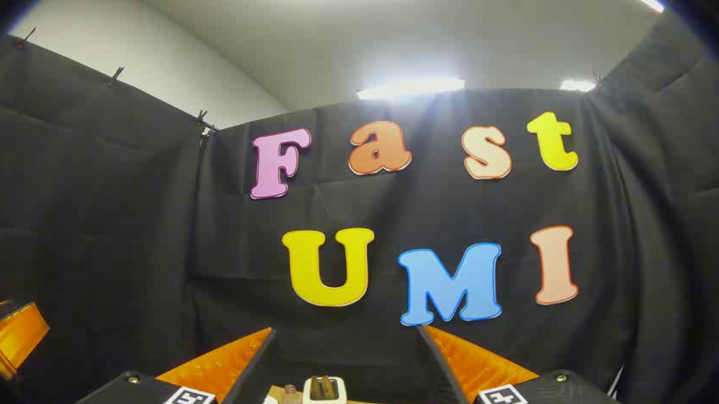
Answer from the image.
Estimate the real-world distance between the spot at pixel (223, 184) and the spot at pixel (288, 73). 2062mm
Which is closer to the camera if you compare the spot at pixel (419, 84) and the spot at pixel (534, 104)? the spot at pixel (534, 104)
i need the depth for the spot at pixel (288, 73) 2522mm
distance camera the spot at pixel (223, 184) 1058mm
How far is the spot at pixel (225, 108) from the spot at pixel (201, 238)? 1745mm
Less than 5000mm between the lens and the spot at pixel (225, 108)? yes
